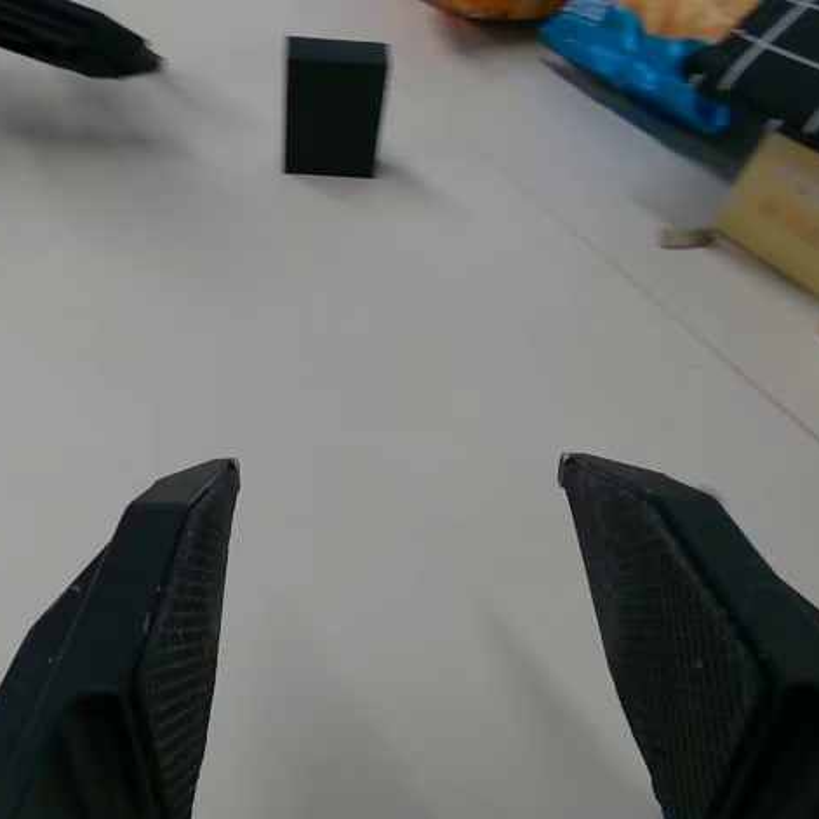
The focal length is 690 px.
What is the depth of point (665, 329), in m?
0.289
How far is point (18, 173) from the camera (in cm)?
30.7
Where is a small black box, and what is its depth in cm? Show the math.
Pixel: (334, 77)
Edge pixels: (287, 104), (379, 110)
Size in the image = sqrt((379 - 287)**2 + (110 - 104)**2) = 92 px
Real size ~ 4.0 cm
Depth = focal length * real size / size in the image = 690 * 4.0 / 92 = 30.0 cm
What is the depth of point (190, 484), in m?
0.085
